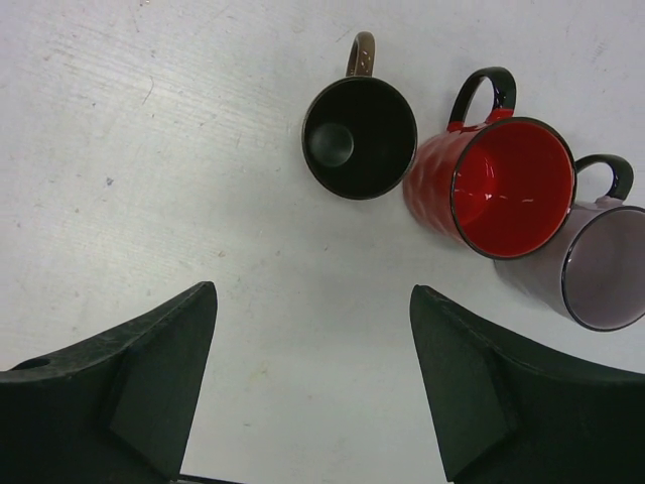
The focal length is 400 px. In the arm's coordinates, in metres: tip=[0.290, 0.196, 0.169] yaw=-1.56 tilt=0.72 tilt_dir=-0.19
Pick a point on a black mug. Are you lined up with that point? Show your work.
Black mug: at (359, 128)
Spot straight below the gripper: (279, 229)
Gap right in the picture ~ 0.056 m
Gap up in the picture ~ 0.074 m
Picture right, in the arm's axes = (cos(yaw), sin(yaw)) = (cos(-1.56), sin(-1.56)) = (0.011, -1.000)
Picture up, in the arm's axes = (-sin(yaw), cos(yaw)) = (1.000, 0.011)
Move = gap right * picture right + gap up * picture up = 0.056 * (0.011, -1.000) + 0.074 * (1.000, 0.011) = (0.075, -0.055) m
Goal = tip + move = (0.290, 0.196) + (0.075, -0.055) = (0.365, 0.141) m
Length of the move = sqrt(0.075**2 + (-0.055)**2) = 0.093 m
Lined up (within 0.02 m)? 0.093 >= 0.02, so no
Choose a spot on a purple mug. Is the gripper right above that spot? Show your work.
Purple mug: at (588, 272)
Spot straight below the gripper: (279, 229)
Gap right in the picture ~ 0.255 m
Gap up in the picture ~ -0.037 m
Picture right, in the arm's axes = (cos(yaw), sin(yaw)) = (cos(-1.56), sin(-1.56)) = (0.011, -1.000)
Picture up, in the arm's axes = (-sin(yaw), cos(yaw)) = (1.000, 0.011)
Move = gap right * picture right + gap up * picture up = 0.255 * (0.011, -1.000) + (-0.037) * (1.000, 0.011) = (-0.034, -0.255) m
Goal = tip + move = (0.290, 0.196) + (-0.034, -0.255) = (0.256, -0.059) m
Length of the move = sqrt((-0.034)**2 + (-0.255)**2) = 0.257 m
Lined up (within 0.02 m)? 0.257 >= 0.02, so no
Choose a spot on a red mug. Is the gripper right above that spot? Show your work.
Red mug: at (491, 184)
Spot straight below the gripper: (279, 229)
Gap right in the picture ~ 0.170 m
Gap up in the picture ~ 0.036 m
Picture right, in the arm's axes = (cos(yaw), sin(yaw)) = (cos(-1.56), sin(-1.56)) = (0.011, -1.000)
Picture up, in the arm's axes = (-sin(yaw), cos(yaw)) = (1.000, 0.011)
Move = gap right * picture right + gap up * picture up = 0.170 * (0.011, -1.000) + 0.036 * (1.000, 0.011) = (0.038, -0.170) m
Goal = tip + move = (0.290, 0.196) + (0.038, -0.170) = (0.328, 0.026) m
Length of the move = sqrt(0.038**2 + (-0.170)**2) = 0.174 m
Lined up (within 0.02 m)? 0.174 >= 0.02, so no
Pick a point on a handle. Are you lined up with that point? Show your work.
Handle: at (621, 168)
Spot straight below the gripper: (279, 229)
Gap right in the picture ~ 0.225 m
Gap up in the picture ~ 0.049 m
Picture right, in the arm's axes = (cos(yaw), sin(yaw)) = (cos(-1.56), sin(-1.56)) = (0.011, -1.000)
Picture up, in the arm's axes = (-sin(yaw), cos(yaw)) = (1.000, 0.011)
Move = gap right * picture right + gap up * picture up = 0.225 * (0.011, -1.000) + 0.049 * (1.000, 0.011) = (0.051, -0.224) m
Goal = tip + move = (0.290, 0.196) + (0.051, -0.224) = (0.341, -0.028) m
Length of the move = sqrt(0.051**2 + (-0.224)**2) = 0.230 m
Lined up (within 0.02 m)? 0.230 >= 0.02, so no
